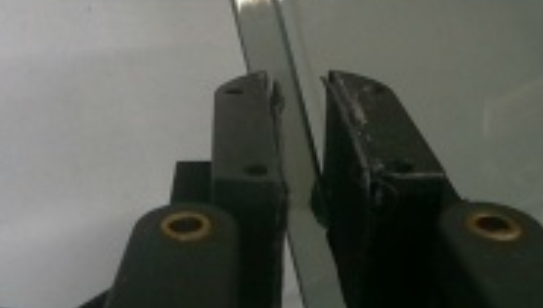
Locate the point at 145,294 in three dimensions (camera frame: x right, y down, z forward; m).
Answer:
(-0.012, 0.014, 0.062)

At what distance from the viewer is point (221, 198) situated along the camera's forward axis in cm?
7.9

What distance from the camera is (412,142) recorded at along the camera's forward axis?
0.084m

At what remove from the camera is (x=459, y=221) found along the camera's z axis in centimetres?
7.5

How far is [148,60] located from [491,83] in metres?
0.091

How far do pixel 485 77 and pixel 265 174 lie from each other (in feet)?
0.359

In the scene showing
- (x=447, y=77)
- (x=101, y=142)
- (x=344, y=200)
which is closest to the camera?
(x=344, y=200)

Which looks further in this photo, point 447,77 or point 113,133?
point 447,77

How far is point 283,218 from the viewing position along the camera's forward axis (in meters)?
0.079

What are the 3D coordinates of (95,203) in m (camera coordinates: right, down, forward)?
(-0.035, 0.010, 0.125)

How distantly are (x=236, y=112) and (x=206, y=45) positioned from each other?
65 mm

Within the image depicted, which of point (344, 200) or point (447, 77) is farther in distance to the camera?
point (447, 77)

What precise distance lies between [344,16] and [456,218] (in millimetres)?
74

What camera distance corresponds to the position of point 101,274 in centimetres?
12.1

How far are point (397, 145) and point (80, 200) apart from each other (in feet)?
0.223

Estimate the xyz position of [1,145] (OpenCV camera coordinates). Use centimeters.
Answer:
(-5.2, -0.2, 11.9)

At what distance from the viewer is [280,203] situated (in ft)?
0.258

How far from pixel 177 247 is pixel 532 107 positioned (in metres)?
0.142

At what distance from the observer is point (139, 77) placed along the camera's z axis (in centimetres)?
14.2

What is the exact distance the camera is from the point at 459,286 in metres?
0.068

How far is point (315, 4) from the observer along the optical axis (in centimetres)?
13.3

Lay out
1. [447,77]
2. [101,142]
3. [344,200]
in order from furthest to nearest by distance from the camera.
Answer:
[447,77]
[101,142]
[344,200]
